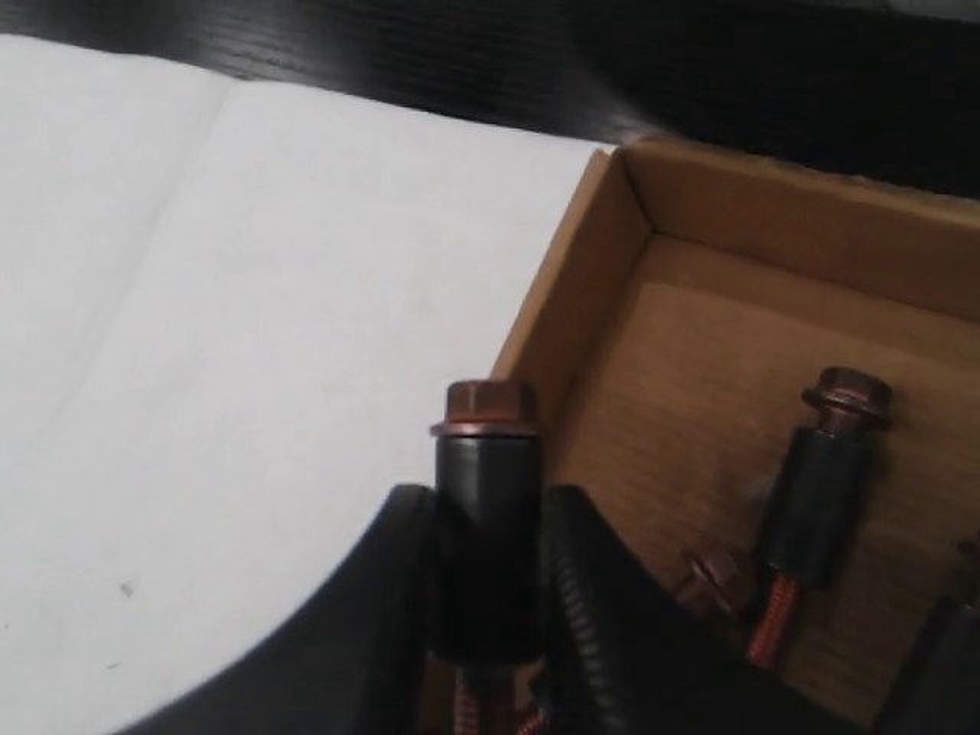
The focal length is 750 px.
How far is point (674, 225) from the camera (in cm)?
21.3
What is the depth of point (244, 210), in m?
0.273
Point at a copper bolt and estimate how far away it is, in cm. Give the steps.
Pixel: (481, 406)
Endpoints: (446, 408), (535, 408)
Size in the image = 535 − 446 = 89 px
True size ≈ 1.3 cm
Depth = focal length × true size / size in the image = 750 × 1.3 / 89 = 11.0 cm
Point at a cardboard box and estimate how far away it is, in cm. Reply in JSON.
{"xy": [709, 274], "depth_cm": 21.2}
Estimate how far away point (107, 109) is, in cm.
31.3
